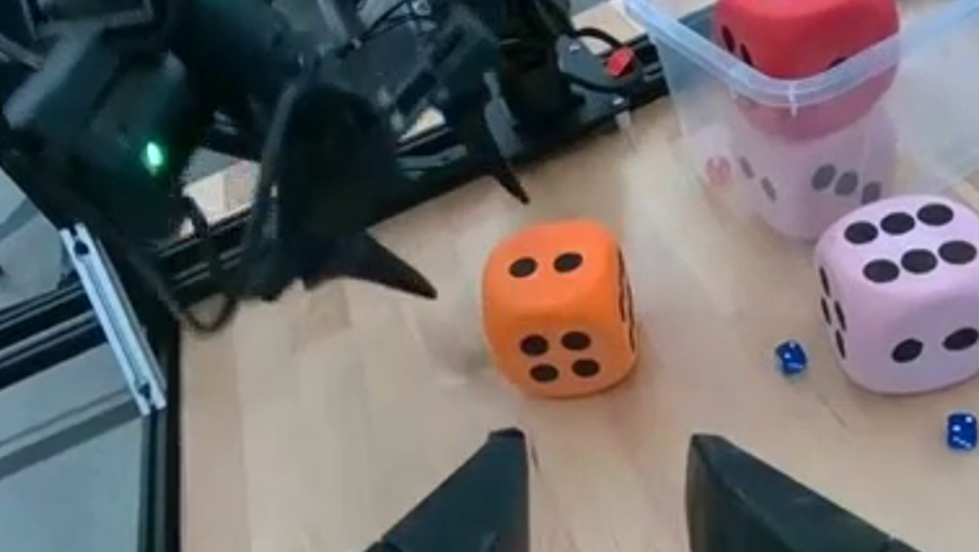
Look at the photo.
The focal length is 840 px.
- Would a gripper moving from the small blue die at x=964, y=423 to the red die at x=809, y=6 need to go leftward in the frame?
- yes
- If x-coordinates increased from the right edge toward the left edge, would the dice at x=560, y=330 have a higher x-coordinate than the pink die at x=912, y=265?
- yes
- If a visual-servo error is the small blue die at x=964, y=423's pixel position minus the dice at x=560, y=330's, does the x part of that error point right or left?
- right
- As seen from the camera, a string stretched from the gripper to the pink die at x=912, y=265 would run in which direction, left or right?
- right
- A caption banner slides in from one edge of the photo. From which edge, top or bottom, must it come to cover the small blue die at x=964, y=423 before the dice at x=560, y=330?
- bottom
